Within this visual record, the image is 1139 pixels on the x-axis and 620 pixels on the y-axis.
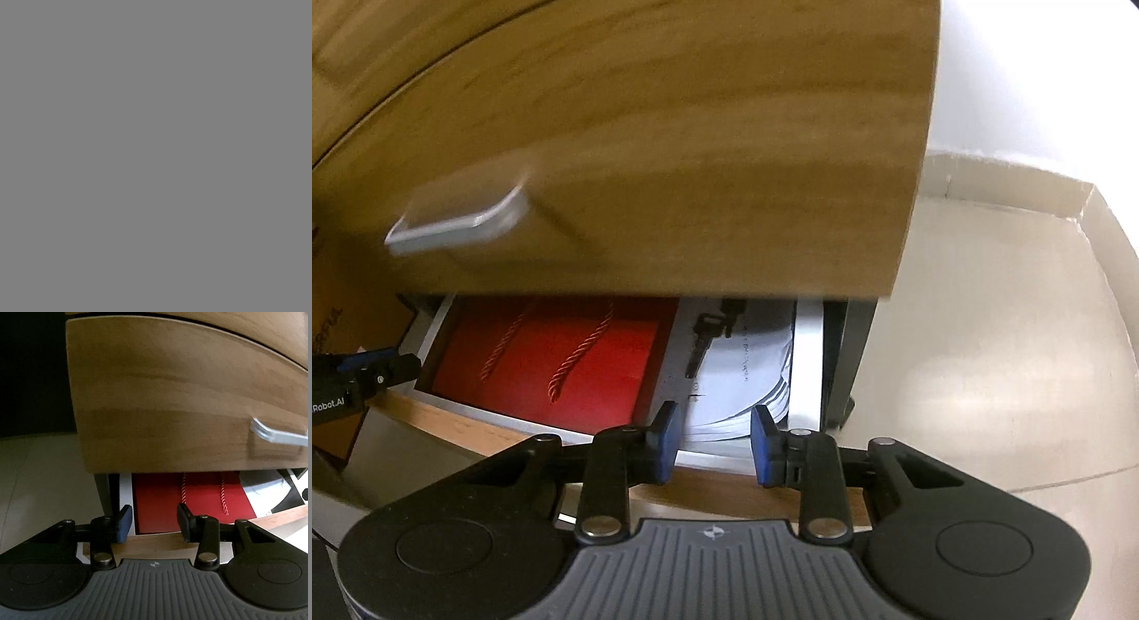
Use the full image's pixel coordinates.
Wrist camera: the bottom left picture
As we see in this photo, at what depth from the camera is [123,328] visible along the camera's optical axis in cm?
9.2

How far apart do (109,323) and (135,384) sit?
0.052 meters

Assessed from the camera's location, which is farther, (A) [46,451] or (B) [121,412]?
(A) [46,451]

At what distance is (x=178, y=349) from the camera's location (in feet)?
0.348

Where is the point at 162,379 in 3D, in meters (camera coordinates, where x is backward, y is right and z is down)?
(-0.122, 0.007, -0.065)

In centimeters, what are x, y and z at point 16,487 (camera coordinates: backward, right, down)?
(-46.7, -46.4, 6.9)

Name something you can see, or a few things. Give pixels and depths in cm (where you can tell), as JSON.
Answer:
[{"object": "silver handle", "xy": [283, 434], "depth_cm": 14.7}, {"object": "flat red paper bag", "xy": [174, 499]}]

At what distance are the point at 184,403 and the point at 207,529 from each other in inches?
3.89

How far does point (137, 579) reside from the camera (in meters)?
0.052

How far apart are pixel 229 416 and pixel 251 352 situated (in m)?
0.064

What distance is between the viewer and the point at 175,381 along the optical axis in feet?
0.407

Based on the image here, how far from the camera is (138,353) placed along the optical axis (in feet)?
0.349

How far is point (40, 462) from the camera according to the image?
0.544 m

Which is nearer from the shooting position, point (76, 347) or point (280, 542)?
point (280, 542)

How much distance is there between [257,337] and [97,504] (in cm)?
49.4

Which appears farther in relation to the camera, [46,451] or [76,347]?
[46,451]

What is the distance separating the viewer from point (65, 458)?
1.859 feet

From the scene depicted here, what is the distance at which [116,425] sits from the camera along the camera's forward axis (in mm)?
145
